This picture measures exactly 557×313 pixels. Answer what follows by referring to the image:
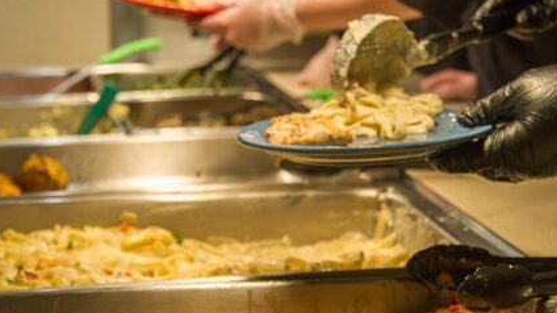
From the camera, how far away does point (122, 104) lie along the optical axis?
3249 millimetres

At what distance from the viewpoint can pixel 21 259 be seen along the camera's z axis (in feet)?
6.18

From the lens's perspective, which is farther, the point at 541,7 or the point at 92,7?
the point at 92,7

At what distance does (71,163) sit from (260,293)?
1203mm

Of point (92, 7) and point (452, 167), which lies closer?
point (452, 167)

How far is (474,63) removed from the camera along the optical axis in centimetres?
324

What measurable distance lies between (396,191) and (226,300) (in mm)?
682

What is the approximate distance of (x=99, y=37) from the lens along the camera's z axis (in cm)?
438

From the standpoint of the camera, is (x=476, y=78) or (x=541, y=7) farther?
(x=476, y=78)

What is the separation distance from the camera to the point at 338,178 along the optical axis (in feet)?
7.42

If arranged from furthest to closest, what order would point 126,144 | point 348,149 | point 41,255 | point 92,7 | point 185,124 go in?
point 92,7 → point 185,124 → point 126,144 → point 41,255 → point 348,149

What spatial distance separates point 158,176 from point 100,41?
188cm

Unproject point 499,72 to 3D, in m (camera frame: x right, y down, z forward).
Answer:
(0.74, -0.28, 3.06)

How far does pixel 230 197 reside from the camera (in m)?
2.15

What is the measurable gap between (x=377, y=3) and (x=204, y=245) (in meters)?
1.09

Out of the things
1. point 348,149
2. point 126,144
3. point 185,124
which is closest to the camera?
point 348,149

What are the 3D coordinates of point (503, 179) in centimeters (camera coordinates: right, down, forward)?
(39, 4, 160)

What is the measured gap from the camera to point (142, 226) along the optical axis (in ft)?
7.06

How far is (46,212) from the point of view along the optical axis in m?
2.11

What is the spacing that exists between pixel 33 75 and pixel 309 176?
1.91 metres

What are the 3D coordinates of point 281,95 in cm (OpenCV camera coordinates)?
(1, -22, 330)

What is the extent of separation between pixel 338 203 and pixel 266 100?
3.89ft

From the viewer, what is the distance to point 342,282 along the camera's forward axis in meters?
1.62
